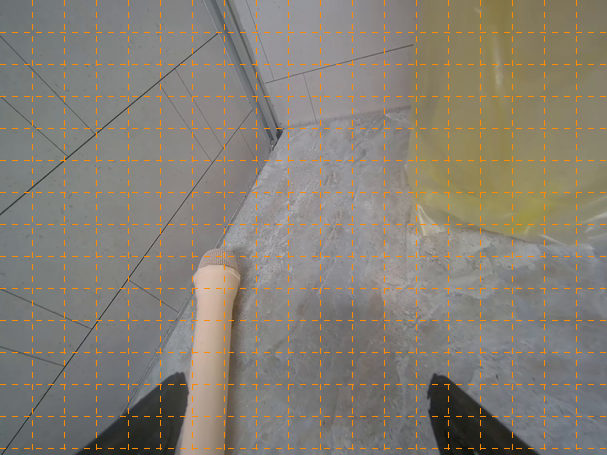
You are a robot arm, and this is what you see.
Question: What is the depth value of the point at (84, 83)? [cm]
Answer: 28.3 cm

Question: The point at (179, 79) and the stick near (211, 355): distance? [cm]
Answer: 35.7 cm

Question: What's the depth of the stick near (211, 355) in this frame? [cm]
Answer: 22.4 cm

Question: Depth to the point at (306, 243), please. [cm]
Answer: 31.3 cm

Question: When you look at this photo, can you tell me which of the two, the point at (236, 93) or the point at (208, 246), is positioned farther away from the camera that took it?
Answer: the point at (236, 93)

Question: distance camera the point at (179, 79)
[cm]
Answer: 38.2 cm

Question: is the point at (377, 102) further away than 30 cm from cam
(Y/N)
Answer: Y

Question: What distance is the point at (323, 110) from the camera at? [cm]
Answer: 50.7 cm

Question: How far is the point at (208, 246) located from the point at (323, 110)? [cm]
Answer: 32.2 cm

